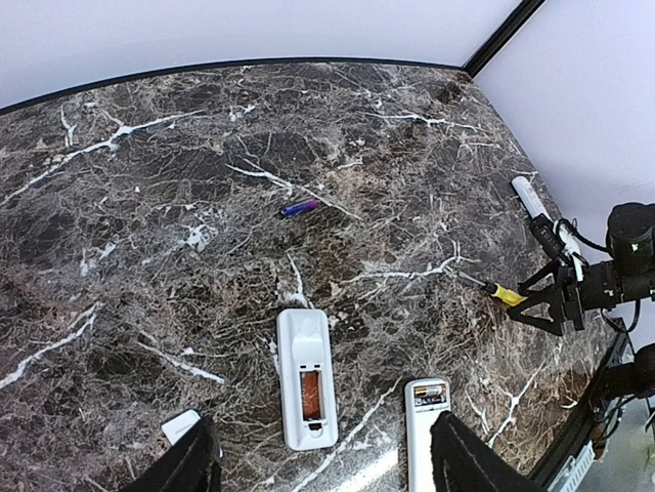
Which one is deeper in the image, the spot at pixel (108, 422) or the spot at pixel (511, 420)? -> The spot at pixel (511, 420)
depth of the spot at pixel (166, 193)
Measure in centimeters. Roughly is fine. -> About 34 centimetres
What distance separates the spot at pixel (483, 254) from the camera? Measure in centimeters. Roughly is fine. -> About 48 centimetres
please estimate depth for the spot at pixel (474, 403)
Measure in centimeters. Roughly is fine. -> About 37 centimetres
